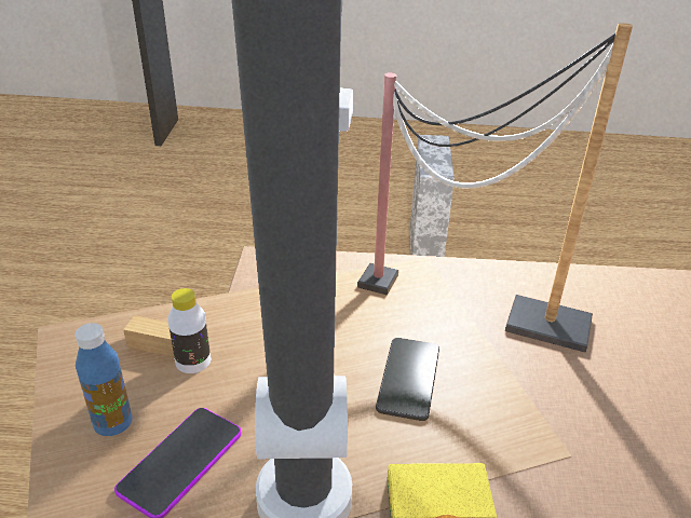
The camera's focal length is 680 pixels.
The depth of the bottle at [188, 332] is 88.3 cm.
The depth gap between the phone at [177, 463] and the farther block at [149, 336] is 14.4 cm.
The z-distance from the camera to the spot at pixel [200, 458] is 80.2 cm.
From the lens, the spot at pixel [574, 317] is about 101.3 cm away.
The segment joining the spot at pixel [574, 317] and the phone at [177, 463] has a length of 60.1 cm.
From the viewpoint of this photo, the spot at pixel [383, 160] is 96.3 cm away.
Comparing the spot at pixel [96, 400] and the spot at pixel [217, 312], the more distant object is the spot at pixel [217, 312].
